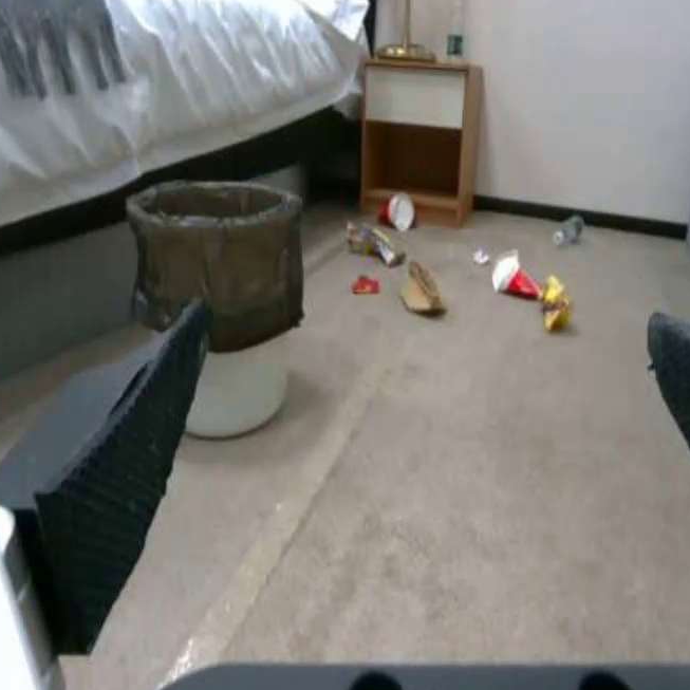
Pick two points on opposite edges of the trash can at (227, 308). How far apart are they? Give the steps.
True size ≈ 23.3 cm
Opposite edges: (134, 311), (301, 306)
Apparent size = √((301 − 134)² + (311 − 306)²) = 167 px
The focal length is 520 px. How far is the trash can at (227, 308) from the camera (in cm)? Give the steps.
Distance from the camera = focal length × true size ÷ apparent size = 520 × 23.3 ÷ 167 = 72.6 cm
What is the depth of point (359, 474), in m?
0.73
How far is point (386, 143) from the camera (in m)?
1.97
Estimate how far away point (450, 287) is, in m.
1.37
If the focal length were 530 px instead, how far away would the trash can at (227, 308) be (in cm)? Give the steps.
Distance from the camera = focal length × true size ÷ apparent size = 530 × 23.3 ÷ 167 = 73.9 cm
